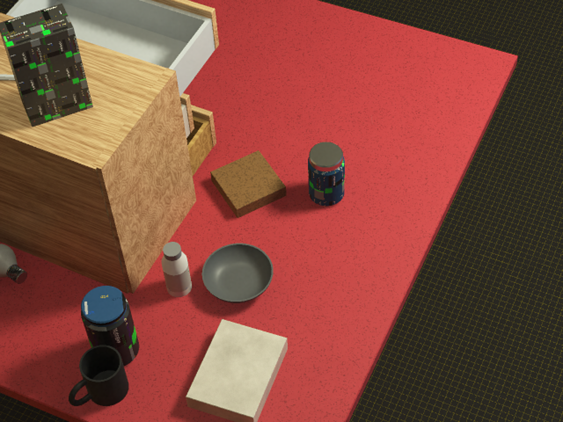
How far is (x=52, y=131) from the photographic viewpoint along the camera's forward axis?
177.4cm

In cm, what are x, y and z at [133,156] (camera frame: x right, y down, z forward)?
(-23.3, -8.5, 180.7)

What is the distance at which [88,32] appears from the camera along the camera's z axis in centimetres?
205.8

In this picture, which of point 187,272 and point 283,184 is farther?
point 283,184

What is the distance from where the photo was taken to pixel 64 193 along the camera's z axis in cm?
182.3

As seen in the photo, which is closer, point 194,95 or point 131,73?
point 131,73

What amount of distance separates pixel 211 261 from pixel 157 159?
0.711 feet

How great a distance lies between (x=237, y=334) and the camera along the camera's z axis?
188.5 centimetres

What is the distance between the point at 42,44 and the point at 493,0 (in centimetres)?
192.5

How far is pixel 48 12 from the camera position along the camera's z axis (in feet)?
5.548

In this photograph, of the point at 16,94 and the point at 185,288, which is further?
the point at 185,288

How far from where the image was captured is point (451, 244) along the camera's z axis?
9.086 feet

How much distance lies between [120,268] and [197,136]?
304 millimetres

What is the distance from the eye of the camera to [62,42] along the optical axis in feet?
5.515

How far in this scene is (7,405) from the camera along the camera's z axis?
2547mm

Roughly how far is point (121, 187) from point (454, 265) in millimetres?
1150

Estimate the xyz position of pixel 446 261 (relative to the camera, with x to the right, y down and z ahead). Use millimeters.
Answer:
(394, 121, 2740)
